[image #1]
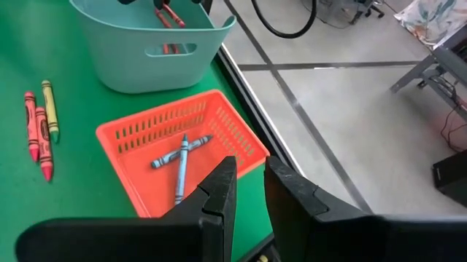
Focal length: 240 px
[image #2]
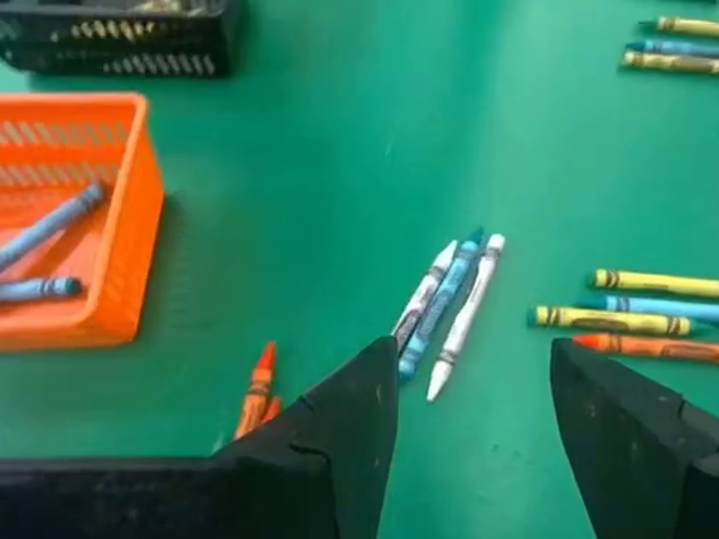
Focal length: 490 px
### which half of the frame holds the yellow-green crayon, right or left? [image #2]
right

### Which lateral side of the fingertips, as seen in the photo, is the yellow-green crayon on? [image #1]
left

